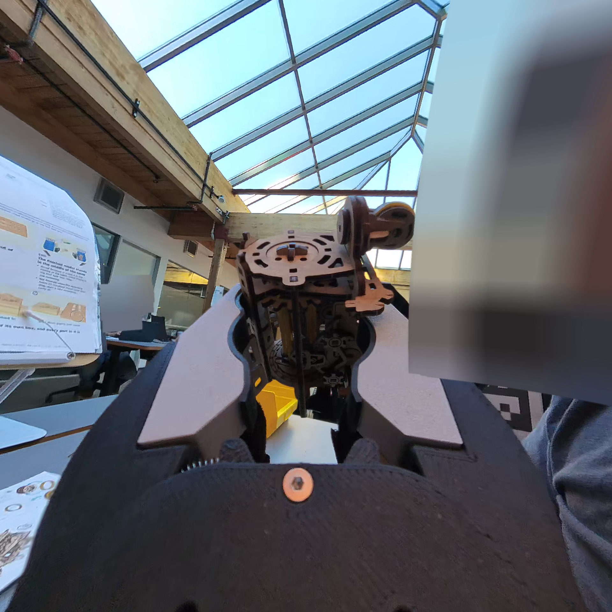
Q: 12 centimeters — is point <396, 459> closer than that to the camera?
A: Yes.
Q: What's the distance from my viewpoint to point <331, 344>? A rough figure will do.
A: 12 centimeters.
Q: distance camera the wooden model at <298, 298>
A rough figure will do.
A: 10 centimeters.
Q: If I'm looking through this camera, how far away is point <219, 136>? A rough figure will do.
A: 456 centimeters.
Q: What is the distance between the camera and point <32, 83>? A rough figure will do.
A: 289 centimeters.
